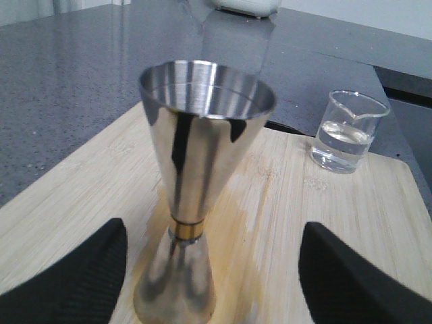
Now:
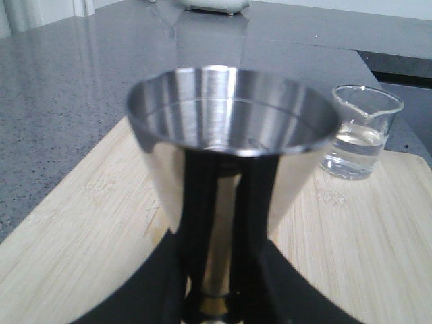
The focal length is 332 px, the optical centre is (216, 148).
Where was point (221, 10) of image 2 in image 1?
[249, 13]
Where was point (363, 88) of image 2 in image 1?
[356, 94]
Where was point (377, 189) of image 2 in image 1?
[358, 183]
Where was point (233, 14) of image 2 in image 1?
[260, 18]
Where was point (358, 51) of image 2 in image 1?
[374, 66]
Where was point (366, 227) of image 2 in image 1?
[340, 210]
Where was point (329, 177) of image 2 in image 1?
[318, 168]
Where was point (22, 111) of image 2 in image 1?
[59, 82]
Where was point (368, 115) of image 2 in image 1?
[356, 116]
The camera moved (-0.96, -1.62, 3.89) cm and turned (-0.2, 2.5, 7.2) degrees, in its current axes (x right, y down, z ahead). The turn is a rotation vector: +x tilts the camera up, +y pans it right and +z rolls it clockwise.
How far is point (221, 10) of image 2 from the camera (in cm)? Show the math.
In image 1: (249, 13)
Lens distortion: small
Corrected for the turn = (249, 13) rotated by (0.2, -2.5, -7.2) degrees = (217, 10)
Shift in x = 217 − 221 = -4 px, too small to triangulate
Estimated depth ≈ 91.1 cm
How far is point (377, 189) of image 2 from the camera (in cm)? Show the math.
In image 1: (358, 183)
Lens distortion: small
Corrected for the turn = (358, 183) rotated by (0.2, -2.5, -7.2) degrees = (344, 164)
Shift in x = 344 − 377 = -33 px
Pixels from centre = 344 − 216 = 128 px
Depth = (focal length × move right − pixels from centre × move ahead) / shift = (332 × (-0.96) − 128 × 3.89) / (-33) = (-318.72 − 497.92) / (-33) = -816.64 / (-33) = 24.7 cm
